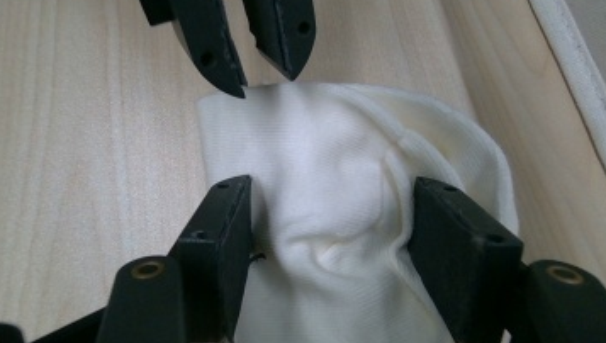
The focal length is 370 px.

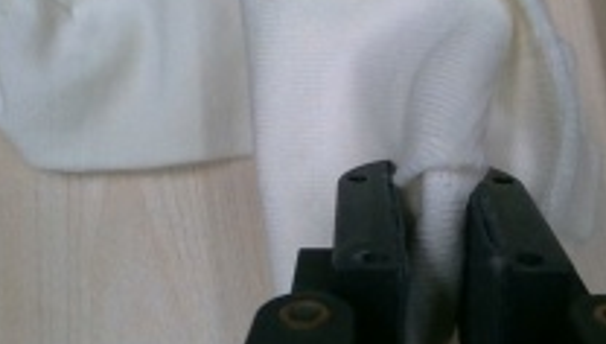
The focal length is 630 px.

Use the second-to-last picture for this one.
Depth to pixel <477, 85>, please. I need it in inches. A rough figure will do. ~5 in
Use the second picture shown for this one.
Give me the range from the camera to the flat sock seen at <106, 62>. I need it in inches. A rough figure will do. ~7 in
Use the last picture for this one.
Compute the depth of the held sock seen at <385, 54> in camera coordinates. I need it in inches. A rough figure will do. ~4 in
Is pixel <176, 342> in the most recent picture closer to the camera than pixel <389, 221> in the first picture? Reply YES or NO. NO
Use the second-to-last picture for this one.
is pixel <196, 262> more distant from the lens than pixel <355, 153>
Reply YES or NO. NO
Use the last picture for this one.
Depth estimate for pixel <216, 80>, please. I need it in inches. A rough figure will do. ~7 in
